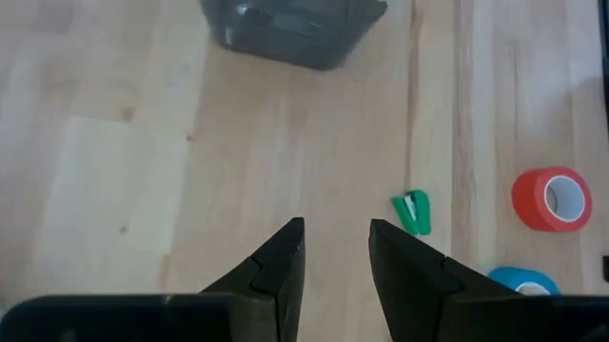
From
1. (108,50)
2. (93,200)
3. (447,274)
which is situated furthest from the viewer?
(108,50)

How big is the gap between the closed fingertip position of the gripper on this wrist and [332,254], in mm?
151

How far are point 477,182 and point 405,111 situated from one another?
95mm

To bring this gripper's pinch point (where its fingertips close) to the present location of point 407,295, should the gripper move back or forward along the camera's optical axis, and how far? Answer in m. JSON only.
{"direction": "back", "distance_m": 0.035}

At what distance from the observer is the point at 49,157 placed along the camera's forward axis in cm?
22.9

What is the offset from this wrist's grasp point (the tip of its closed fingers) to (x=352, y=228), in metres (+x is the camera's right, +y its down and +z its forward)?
(0.028, 0.026, 0.150)

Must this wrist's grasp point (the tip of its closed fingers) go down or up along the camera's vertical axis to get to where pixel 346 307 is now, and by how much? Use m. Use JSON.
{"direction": "down", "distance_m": 0.088}

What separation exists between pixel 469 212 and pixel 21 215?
36.0 cm

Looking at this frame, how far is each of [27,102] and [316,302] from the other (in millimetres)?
271

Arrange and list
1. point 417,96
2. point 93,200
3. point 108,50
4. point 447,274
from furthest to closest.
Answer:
point 417,96, point 108,50, point 93,200, point 447,274

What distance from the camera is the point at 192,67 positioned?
0.261 m

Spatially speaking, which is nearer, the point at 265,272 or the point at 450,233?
the point at 265,272

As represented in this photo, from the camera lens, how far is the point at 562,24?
345 millimetres

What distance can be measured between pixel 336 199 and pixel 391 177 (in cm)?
5.5

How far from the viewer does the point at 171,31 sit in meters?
0.263

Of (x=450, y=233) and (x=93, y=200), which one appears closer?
(x=93, y=200)

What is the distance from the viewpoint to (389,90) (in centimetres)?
29.0

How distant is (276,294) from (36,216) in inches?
9.80

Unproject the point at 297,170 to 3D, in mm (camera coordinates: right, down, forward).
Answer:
(-8, -3, 260)

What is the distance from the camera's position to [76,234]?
223mm

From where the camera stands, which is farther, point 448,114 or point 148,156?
point 448,114

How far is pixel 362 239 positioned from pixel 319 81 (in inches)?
5.73

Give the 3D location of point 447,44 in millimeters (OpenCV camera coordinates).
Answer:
(144, -133, 312)

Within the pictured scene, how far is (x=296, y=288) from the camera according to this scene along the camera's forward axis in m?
0.082

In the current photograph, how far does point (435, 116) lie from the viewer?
294 millimetres

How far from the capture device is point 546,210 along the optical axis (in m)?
0.268

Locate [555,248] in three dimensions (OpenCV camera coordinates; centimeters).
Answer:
(23.8, 7.1, 29.2)
